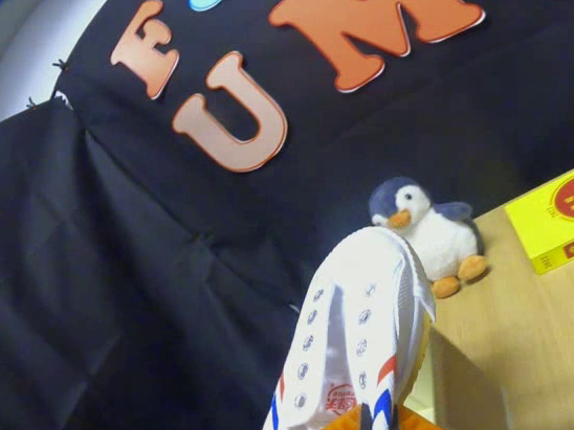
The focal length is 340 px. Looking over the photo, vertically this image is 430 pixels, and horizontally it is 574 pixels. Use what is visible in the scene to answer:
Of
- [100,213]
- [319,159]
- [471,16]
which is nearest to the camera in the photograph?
[471,16]

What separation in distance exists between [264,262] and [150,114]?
2.047 ft

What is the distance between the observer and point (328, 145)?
2.565ft

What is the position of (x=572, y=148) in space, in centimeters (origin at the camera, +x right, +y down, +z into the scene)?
(58.0, -19.7, 53.4)

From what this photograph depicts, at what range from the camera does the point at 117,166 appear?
1.00 metres

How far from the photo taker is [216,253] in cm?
103.8

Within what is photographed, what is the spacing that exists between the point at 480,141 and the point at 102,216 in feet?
3.34

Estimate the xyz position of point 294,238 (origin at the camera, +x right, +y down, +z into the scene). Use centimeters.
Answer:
(2.2, 7.4, 98.1)

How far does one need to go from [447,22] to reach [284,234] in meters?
0.75

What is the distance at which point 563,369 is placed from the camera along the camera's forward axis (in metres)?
0.24

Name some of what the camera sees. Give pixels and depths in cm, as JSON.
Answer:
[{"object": "plush penguin", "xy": [429, 232], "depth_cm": 49.8}]

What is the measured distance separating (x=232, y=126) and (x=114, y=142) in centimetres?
43.8

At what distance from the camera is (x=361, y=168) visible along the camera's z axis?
780 mm

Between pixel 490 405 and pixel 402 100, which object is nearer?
pixel 490 405

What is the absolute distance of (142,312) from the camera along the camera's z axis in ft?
2.86

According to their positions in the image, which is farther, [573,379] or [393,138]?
[393,138]

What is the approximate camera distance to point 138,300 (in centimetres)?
88.0

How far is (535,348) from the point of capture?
0.943 feet
